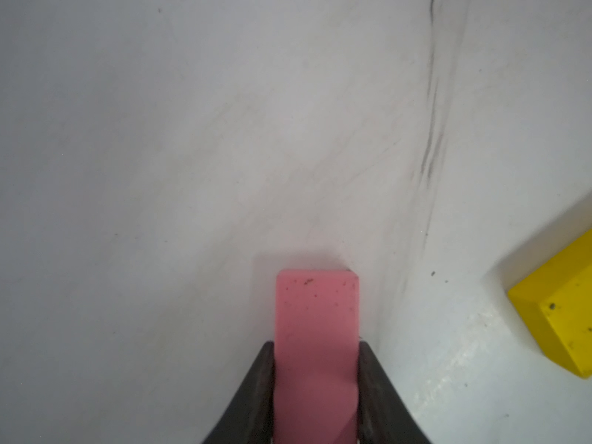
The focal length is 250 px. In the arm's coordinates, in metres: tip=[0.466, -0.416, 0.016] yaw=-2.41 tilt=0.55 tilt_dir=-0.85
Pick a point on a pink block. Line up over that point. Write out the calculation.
Pink block: at (316, 396)
Spot straight below the gripper: (316, 357)
Error right in the picture: about 0.000 m
Error up in the picture: about -0.008 m
Picture right, in the arm's axes = (cos(yaw), sin(yaw)) = (cos(-2.41), sin(-2.41)) = (-0.744, -0.668)
Picture up, in the arm's axes = (-sin(yaw), cos(yaw)) = (0.668, -0.744)
Move = error right * picture right + error up * picture up = 0.000 * (-0.744, -0.668) + (-0.008) * (0.668, -0.744) = (-0.005, 0.006) m
New position = tip + move = (0.466, -0.416) + (-0.005, 0.006) = (0.461, -0.410) m
Length of the move = sqrt((-0.005)^2 + 0.006^2) = 0.008 m
Lined up already (within 0.02 m)? 0.008 < 0.02, so yes
